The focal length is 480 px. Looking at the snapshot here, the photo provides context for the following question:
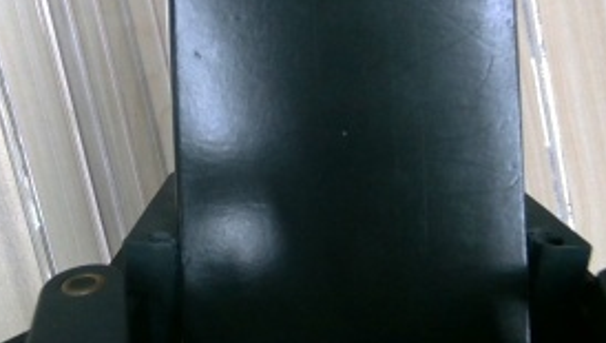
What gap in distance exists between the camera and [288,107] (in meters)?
0.07

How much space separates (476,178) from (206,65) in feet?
0.14

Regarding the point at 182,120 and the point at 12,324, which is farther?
the point at 12,324

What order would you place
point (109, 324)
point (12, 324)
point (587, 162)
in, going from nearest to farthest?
point (109, 324)
point (12, 324)
point (587, 162)

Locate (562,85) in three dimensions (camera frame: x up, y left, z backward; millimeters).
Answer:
(44, -132, -247)

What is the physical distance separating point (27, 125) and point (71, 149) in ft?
0.06

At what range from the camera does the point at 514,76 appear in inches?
2.85

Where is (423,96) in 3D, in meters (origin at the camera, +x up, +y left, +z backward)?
(0.011, -0.018, -0.071)

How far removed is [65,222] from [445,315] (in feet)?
0.54

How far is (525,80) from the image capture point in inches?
9.47

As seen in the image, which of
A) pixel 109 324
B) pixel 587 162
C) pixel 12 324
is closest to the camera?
pixel 109 324

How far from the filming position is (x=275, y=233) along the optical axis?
0.07 metres

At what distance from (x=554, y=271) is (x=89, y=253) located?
0.17m

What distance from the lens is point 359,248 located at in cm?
7.1

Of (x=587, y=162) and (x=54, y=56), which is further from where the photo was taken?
(x=587, y=162)

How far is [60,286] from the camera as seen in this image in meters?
0.07

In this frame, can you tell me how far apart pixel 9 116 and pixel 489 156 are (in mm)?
179

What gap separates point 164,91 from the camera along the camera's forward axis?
0.20 m

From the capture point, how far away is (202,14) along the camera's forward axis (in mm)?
70

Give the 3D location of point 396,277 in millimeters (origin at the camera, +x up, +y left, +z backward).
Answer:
(-16, -14, -71)

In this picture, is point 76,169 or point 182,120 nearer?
point 182,120

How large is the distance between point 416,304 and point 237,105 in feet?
0.13

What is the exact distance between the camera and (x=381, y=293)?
0.07m
